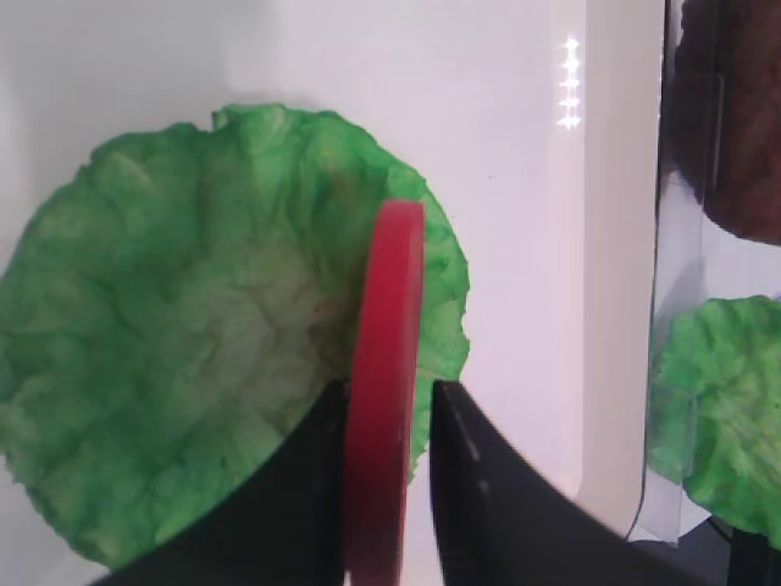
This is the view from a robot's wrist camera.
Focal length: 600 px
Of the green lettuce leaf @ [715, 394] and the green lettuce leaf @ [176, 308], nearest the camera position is the green lettuce leaf @ [176, 308].
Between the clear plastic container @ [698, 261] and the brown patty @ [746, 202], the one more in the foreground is the brown patty.
